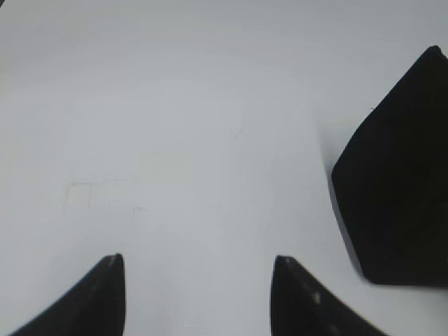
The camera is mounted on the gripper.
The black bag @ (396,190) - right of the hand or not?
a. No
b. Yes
b. Yes
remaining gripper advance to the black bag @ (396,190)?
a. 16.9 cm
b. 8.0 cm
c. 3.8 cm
a. 16.9 cm
